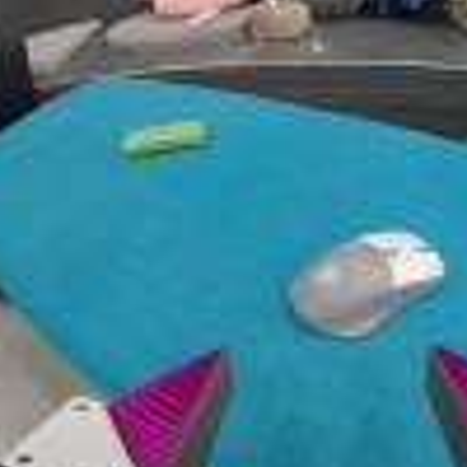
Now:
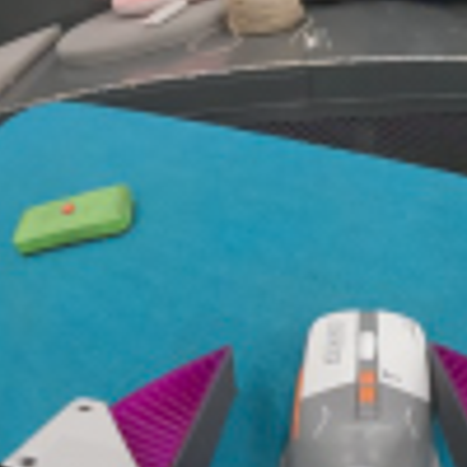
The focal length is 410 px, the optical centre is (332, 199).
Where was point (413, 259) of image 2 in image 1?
[378, 162]
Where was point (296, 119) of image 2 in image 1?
[304, 103]
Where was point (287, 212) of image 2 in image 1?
[305, 139]
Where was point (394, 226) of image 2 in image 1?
[368, 148]
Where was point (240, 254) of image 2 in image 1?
[278, 156]
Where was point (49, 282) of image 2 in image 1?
[151, 170]
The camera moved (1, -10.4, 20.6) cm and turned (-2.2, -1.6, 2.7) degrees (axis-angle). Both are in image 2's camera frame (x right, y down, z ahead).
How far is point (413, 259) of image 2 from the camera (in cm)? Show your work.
In image 1: (378, 162)
Lens distortion: small
With the camera's turn undone = (378, 162) rotated by (2.2, 1.6, -2.7) degrees = (388, 143)
Parallax in y = 143 - 259 = -116 px
Pixels from centre = 143 - 199 = -56 px
Depth = (focal length * move down - pixels from centre * move ahead) / parallax = (410 * (-10.4) - (-56) * 20.6) / (-116) = (-4264 - (-1153.6)) / (-116) = -3110.4 / (-116) = 26.8 cm
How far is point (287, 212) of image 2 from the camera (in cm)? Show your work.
In image 1: (305, 139)
Lens distortion: small
With the camera's turn undone = (305, 139) rotated by (2.2, 1.6, -2.7) degrees = (313, 124)
Parallax in y = 124 - 212 = -88 px
Pixels from centre = 124 - 199 = -75 px
Depth = (focal length * move down - pixels from centre * move ahead) / parallax = (410 * (-10.4) - (-75) * 20.6) / (-88) = (-4264 - (-1545)) / (-88) = -2719 / (-88) = 30.9 cm
